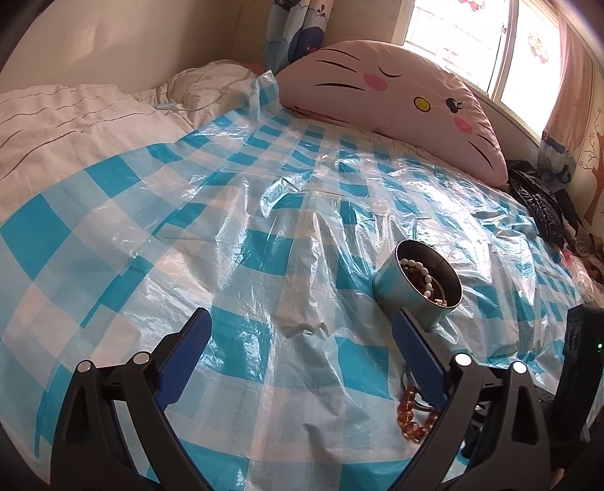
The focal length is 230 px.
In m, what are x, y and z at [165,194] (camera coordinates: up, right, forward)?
(0.058, -0.152, 0.228)

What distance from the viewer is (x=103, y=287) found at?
12.2cm

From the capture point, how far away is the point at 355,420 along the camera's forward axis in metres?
0.114

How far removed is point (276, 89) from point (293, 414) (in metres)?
0.769

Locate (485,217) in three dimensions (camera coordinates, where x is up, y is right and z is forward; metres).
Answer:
(0.083, 0.549, 0.525)

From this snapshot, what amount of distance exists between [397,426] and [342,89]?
0.907m

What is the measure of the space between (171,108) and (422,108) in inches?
32.92

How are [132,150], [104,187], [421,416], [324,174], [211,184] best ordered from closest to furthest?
[421,416] < [104,187] < [132,150] < [211,184] < [324,174]

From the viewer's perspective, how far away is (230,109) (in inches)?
20.19

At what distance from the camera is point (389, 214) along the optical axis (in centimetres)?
35.5

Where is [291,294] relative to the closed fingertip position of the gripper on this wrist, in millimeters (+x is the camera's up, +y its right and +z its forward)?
(-10, -7, 80)

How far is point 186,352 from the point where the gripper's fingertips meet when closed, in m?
0.070

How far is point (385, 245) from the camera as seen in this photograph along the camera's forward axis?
0.991 feet

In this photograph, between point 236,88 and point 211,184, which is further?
point 236,88

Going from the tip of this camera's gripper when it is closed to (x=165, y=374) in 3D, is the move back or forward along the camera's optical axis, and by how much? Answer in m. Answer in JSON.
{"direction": "back", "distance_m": 0.070}

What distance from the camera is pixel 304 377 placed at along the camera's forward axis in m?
0.147

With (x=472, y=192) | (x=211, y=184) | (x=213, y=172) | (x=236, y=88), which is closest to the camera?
(x=211, y=184)

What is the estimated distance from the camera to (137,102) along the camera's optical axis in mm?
316

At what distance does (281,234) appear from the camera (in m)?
0.270

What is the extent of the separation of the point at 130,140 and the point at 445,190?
0.731 meters

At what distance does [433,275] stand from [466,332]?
0.292 feet

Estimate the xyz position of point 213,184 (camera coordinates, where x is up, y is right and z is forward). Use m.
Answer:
(0.083, -0.118, 0.293)

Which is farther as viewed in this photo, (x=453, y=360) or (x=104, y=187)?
(x=104, y=187)

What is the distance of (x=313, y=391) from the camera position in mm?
136

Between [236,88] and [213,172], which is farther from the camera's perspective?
[236,88]

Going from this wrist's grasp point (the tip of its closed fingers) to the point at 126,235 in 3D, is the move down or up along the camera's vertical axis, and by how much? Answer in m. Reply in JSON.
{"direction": "up", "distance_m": 0.043}

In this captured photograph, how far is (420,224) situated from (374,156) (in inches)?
14.45
